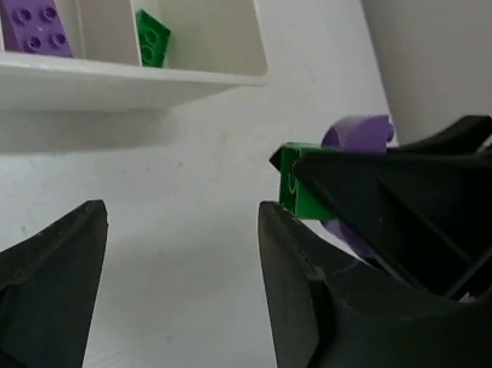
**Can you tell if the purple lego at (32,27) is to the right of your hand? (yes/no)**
No.

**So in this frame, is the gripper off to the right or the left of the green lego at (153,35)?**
Right.

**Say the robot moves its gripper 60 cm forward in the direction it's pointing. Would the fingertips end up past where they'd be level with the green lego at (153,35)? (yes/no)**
Yes.

